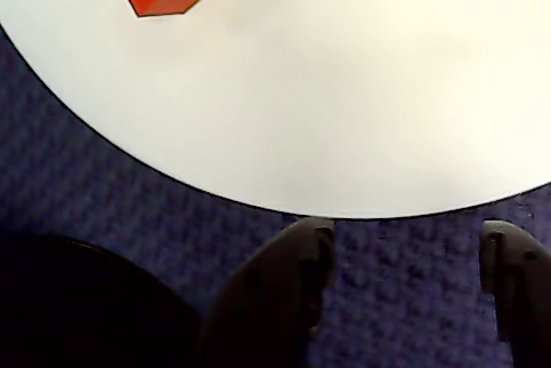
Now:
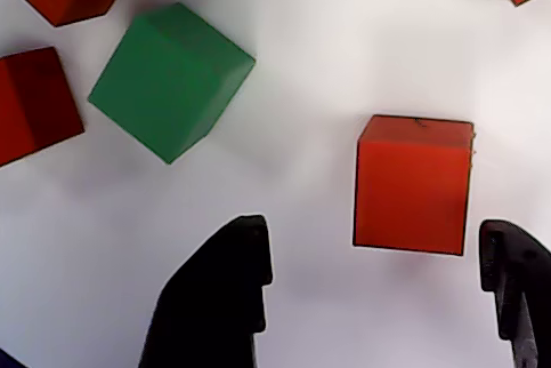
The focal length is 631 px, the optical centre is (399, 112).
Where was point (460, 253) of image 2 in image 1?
out of view
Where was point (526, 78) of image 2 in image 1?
out of view
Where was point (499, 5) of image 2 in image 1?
out of view
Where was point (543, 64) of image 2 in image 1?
out of view
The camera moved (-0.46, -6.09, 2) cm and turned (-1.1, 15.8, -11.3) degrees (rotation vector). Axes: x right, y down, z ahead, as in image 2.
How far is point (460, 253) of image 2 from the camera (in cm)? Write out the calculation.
Same point in image 1: out of view, so can't triangulate
Estimated depth ≈ 11.6 cm
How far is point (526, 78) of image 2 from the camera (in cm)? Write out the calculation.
Same point in image 1: out of view, so can't triangulate
Estimated depth ≈ 12.7 cm
